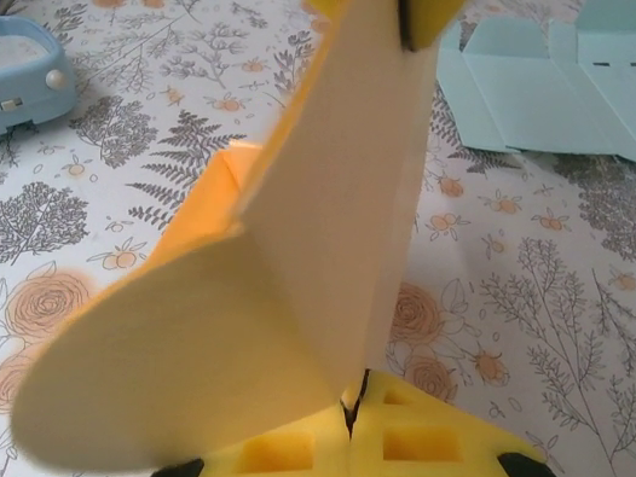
From the camera's viewpoint, the farther of the pale-blue flat box blank @ (582, 91) and the small pale-blue rounded gadget @ (1, 70) is the pale-blue flat box blank.
The real-world distance between the pale-blue flat box blank @ (582, 91) and the surface at (192, 164) is approximately 39.1cm.
Taking depth into account, the small pale-blue rounded gadget @ (1, 70) and the surface at (389, 355) are 28.3cm apart.
The estimated depth of the surface at (389, 355) from the camera is 26.0cm.
Relative to the camera, the surface at (191, 141) is deeper than the surface at (548, 370) by 7.3cm.
